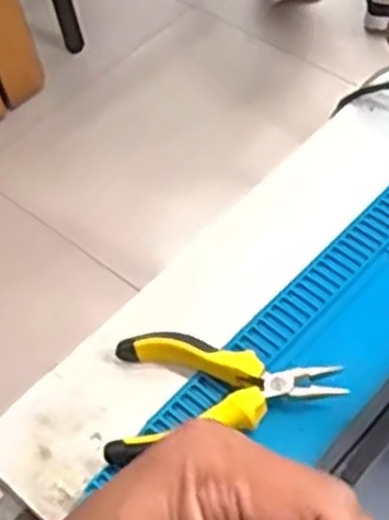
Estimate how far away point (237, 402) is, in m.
0.430
